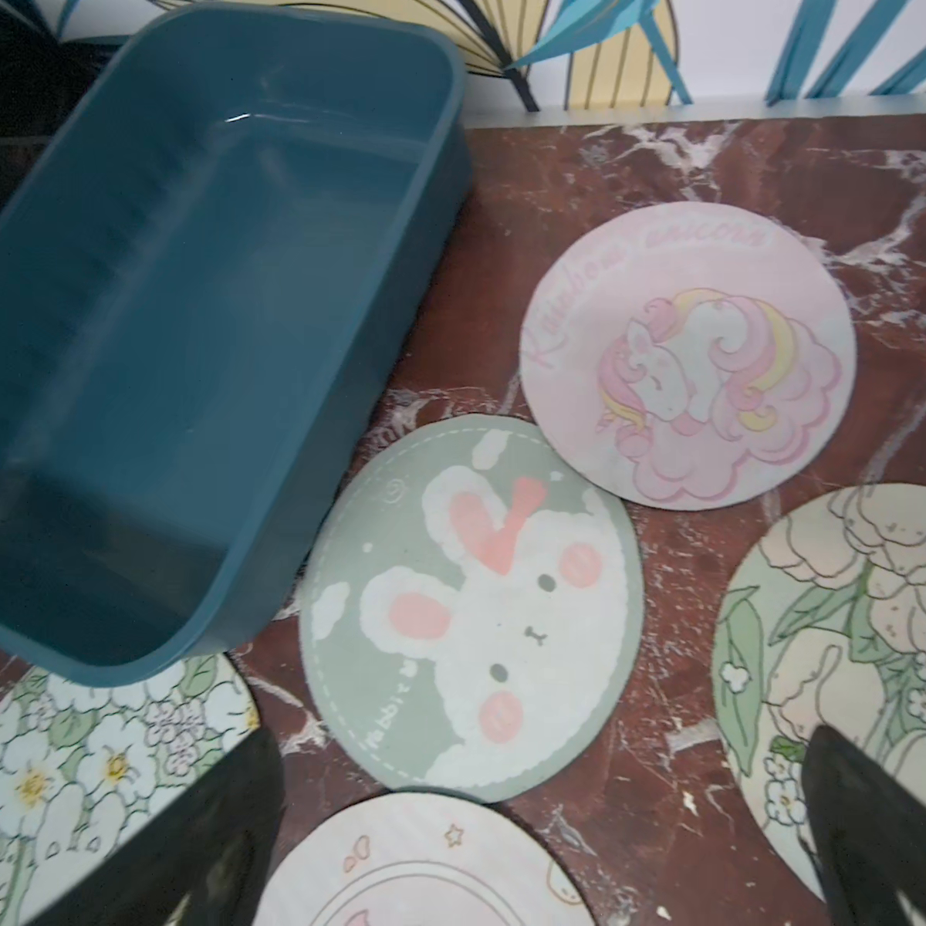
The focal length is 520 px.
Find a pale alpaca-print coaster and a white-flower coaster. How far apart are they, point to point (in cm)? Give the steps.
Pale alpaca-print coaster: at (687, 332), depth ≈ 29.5 cm
White-flower coaster: at (914, 625), depth ≈ 23.4 cm
Gap in the image plane ≈ 16.0 cm
Depth gap = 29.5 - 23.4 = 6.1 cm
Straight-line distance = √(gap in the image plane² + depth gap²) = √(16.0² + 6.1²) = 17.1 cm
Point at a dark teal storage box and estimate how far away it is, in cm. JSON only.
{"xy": [96, 457], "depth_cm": 32.0}
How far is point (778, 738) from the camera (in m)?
0.23
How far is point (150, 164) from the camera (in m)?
0.36
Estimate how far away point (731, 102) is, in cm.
36.5
